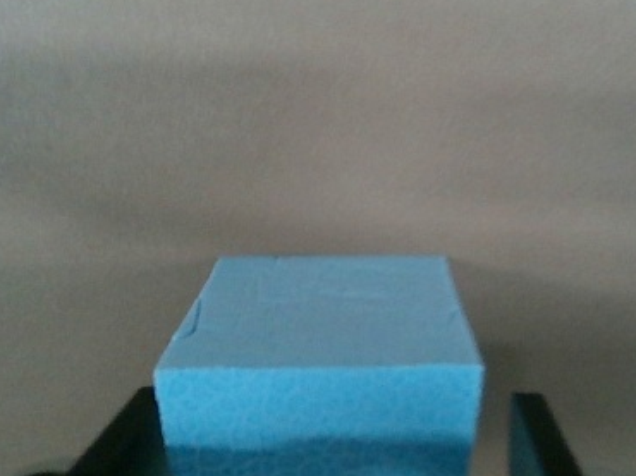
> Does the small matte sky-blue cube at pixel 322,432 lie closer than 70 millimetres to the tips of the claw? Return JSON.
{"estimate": true}
